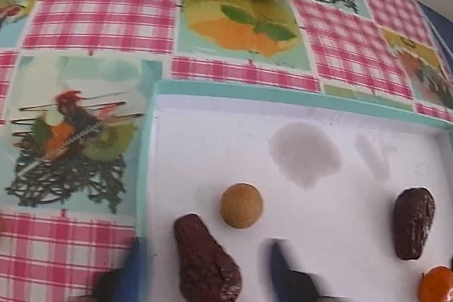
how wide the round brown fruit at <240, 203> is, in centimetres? The estimated width of the round brown fruit at <240, 203> is 2.5 centimetres.
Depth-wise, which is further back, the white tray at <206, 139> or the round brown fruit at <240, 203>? Between the white tray at <206, 139> and the round brown fruit at <240, 203>, the more distant from the lens is the white tray.
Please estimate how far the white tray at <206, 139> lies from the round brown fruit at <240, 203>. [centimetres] The estimated distance from the round brown fruit at <240, 203> to the white tray at <206, 139> is 5.3 centimetres.
